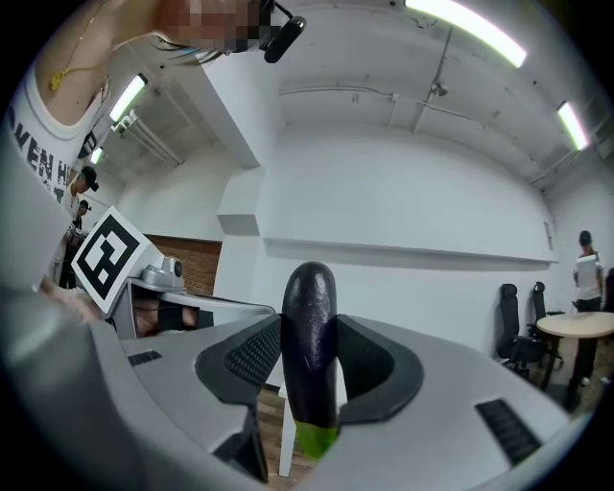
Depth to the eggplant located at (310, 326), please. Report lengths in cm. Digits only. 9.5
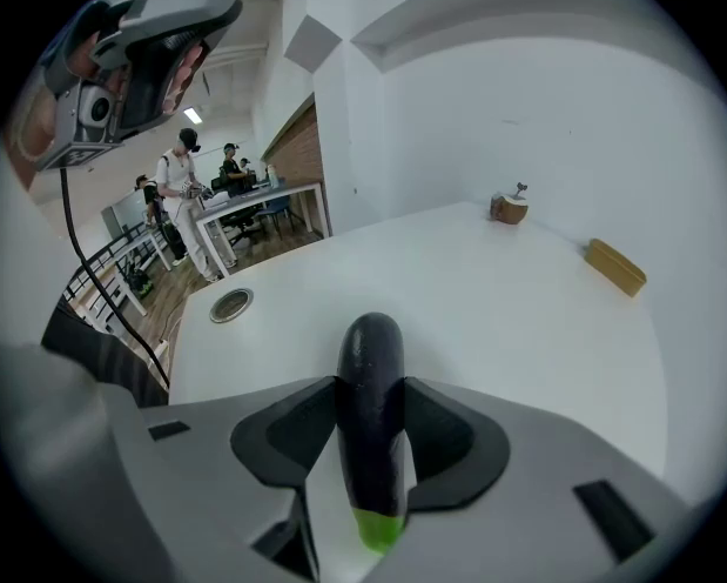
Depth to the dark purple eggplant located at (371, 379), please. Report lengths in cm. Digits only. 10.0
